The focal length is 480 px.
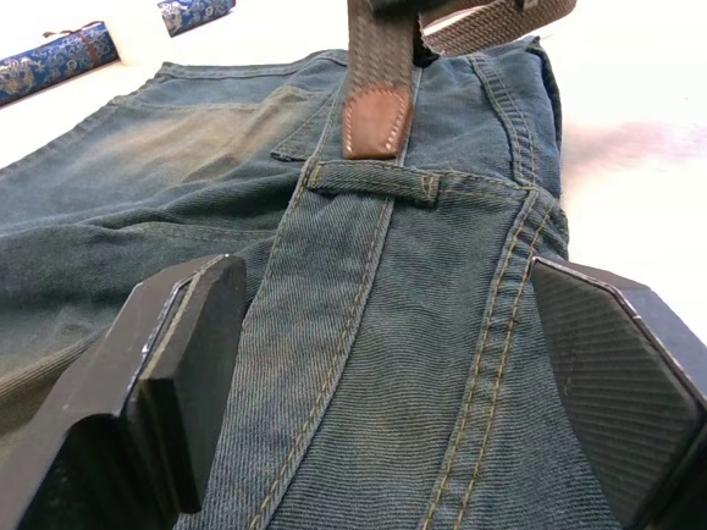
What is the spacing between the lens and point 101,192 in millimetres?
309

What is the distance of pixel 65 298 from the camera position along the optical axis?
219mm

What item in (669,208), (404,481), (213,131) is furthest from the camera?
(213,131)

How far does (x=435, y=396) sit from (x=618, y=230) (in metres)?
0.11

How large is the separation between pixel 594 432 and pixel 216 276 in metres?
0.07

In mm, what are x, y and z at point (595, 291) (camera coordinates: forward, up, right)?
(78, -4, 39)

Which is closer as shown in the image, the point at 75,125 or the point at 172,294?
the point at 172,294

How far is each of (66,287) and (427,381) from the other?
0.18 m

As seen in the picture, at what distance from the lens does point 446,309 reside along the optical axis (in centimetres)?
16.5

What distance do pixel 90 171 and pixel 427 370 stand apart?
0.30 meters

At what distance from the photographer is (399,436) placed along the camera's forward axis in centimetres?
13.4

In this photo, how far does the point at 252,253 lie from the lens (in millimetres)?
212

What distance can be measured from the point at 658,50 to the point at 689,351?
1.100 feet

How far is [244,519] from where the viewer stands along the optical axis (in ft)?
0.40

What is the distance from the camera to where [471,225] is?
192 millimetres

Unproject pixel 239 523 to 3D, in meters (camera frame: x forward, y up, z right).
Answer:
(0.120, -0.066, -0.029)

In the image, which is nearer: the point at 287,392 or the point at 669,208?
the point at 287,392

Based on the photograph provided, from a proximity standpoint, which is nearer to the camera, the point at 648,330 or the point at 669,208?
the point at 648,330

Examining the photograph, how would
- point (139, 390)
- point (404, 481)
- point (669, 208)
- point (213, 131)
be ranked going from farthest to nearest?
point (213, 131) → point (669, 208) → point (404, 481) → point (139, 390)

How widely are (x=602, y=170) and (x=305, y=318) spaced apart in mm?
157

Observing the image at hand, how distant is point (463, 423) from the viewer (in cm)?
13.3

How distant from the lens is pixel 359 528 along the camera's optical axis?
0.12 meters

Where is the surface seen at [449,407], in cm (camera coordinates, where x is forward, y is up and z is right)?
(13.8, -4.1, 2.8)
